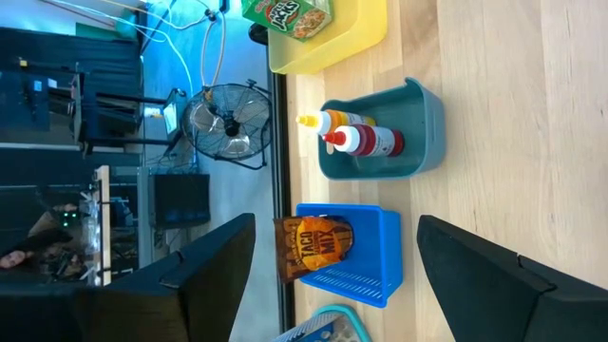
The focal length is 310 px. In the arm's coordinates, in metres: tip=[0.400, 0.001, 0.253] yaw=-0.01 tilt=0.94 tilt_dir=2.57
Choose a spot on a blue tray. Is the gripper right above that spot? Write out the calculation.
Blue tray: pixel (406, 107)
Spot straight below the gripper: (534, 212)
Error right in the picture ≈ -0.121 m
Error up in the picture ≈ 0.125 m
Picture right, in the arm's axes = (cos(yaw), sin(yaw)) = (cos(-0.01), sin(-0.01)) = (1.000, -0.010)
Picture up, in the arm's axes = (-sin(yaw), cos(yaw)) = (0.010, 1.000)
Move = error right × picture right + error up × picture up = -0.121 × (1.000, -0.010) + 0.125 × (0.010, 1.000) = (-0.120, 0.126) m
New position = tip + move = (0.400, 0.001) + (-0.120, 0.126) = (0.280, 0.127) m
Distance to move = √((-0.120)² + 0.126²) = 0.174 m
Lined up (within 0.02 m)? 0.174 ≥ 0.02, so no
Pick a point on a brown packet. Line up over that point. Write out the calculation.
Brown packet: pixel (313, 237)
Spot straight below the gripper: (534, 212)
Error right in the picture ≈ -0.230 m
Error up in the picture ≈ -0.036 m
Picture right, in the arm's axes = (cos(yaw), sin(yaw)) = (cos(-0.01), sin(-0.01)) = (1.000, -0.010)
Picture up, in the arm's axes = (-sin(yaw), cos(yaw)) = (0.010, 1.000)
Move = error right × picture right + error up × picture up = -0.230 × (1.000, -0.010) + (-0.036) × (0.010, 1.000) = (-0.230, -0.034) m
New position = tip + move = (0.400, 0.001) + (-0.230, -0.034) = (0.170, -0.033) m
Distance to move = √((-0.230)² + (-0.034)²) = 0.232 m
Lined up before moving (within 0.02 m)? 0.232 ≥ 0.02, so no
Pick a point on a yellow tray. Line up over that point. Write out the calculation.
Yellow tray: pixel (355, 31)
Spot straight below the gripper: (534, 212)
Error right in the picture ≈ -0.153 m
Error up in the picture ≈ 0.216 m
Picture right, in the arm's axes = (cos(yaw), sin(yaw)) = (cos(-0.01), sin(-0.01)) = (1.000, -0.010)
Picture up, in the arm's axes = (-sin(yaw), cos(yaw)) = (0.010, 1.000)
Move = error right × picture right + error up × picture up = -0.153 × (1.000, -0.010) + 0.216 × (0.010, 1.000) = (-0.151, 0.218) m
New position = tip + move = (0.400, 0.001) + (-0.151, 0.218) = (0.249, 0.219) m
Distance to move = √((-0.151)² + 0.218²) = 0.265 m
Lined up before moving (within 0.02 m)? 0.265 ≥ 0.02, so no
